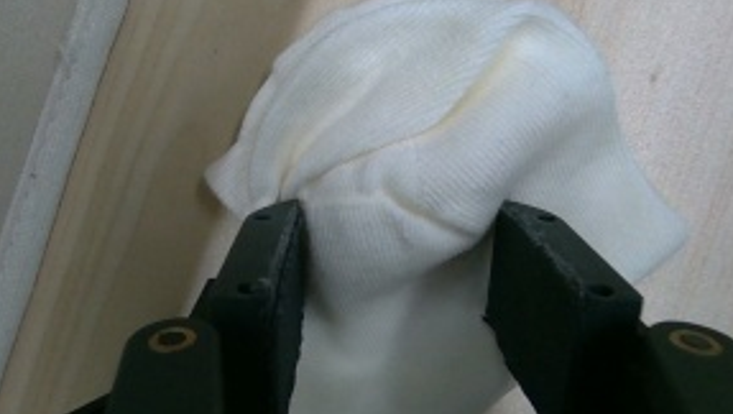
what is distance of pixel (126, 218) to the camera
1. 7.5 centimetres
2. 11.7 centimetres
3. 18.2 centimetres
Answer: 2
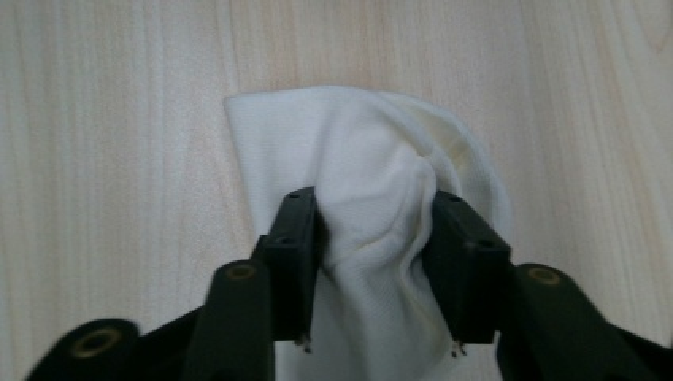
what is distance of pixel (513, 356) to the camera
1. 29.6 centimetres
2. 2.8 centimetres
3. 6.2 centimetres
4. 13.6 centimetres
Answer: 3
